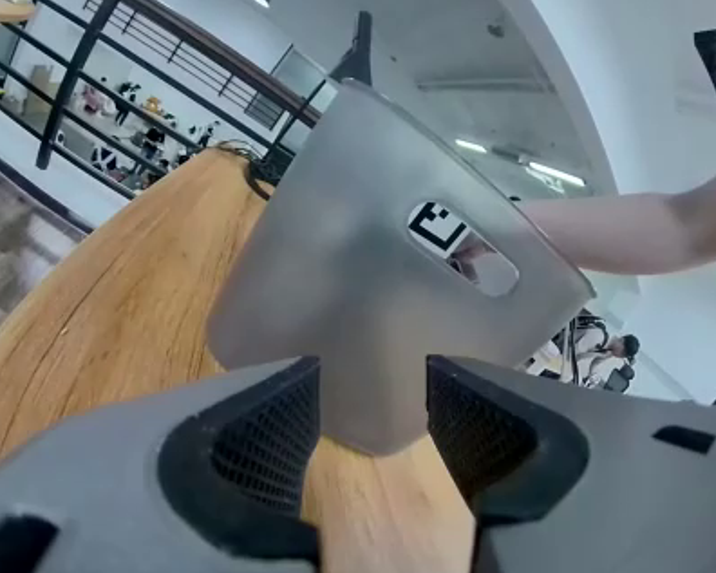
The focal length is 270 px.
Is point x=301, y=445 nearer than 4.9 centimeters to the camera or not?
no
How distant is point x=452, y=44 from point x=185, y=8?
508.8 centimeters
how far apart point x=301, y=445 and point x=405, y=279
10.2 centimeters
If I'm looking through this camera, how far away is point x=422, y=183?
13.3 centimeters
Depth ordering question: point x=185, y=8 in front of point x=405, y=279 relative to the camera?
no
